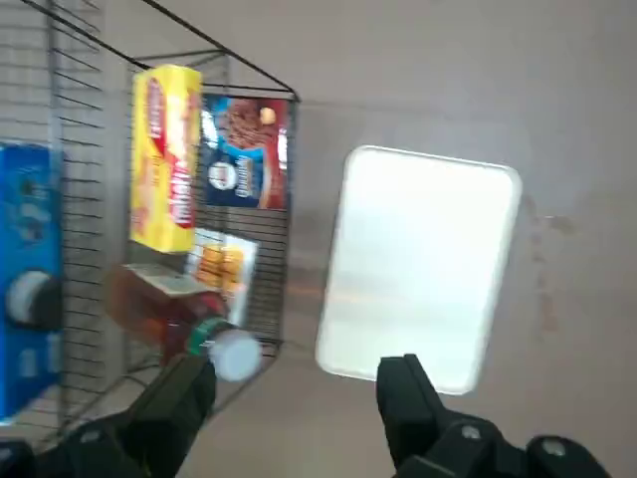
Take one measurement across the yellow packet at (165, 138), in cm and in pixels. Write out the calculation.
True span ≈ 19.4 cm
Opposite edges: (162, 251), (168, 65)
Span in pixels = √((168 − 162)² + (251 − 65)²) = 186 px
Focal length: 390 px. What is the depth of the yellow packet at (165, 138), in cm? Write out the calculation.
Distance = focal length × true span ÷ span in pixels = 390 × 19.4 ÷ 186 = 40.7 cm
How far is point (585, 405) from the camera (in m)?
0.632
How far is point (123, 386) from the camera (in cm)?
68.5
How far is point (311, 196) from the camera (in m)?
0.616
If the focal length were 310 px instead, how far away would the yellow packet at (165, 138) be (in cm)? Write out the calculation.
Distance = focal length × true span ÷ span in pixels = 310 × 19.4 ÷ 186 = 32.3 cm
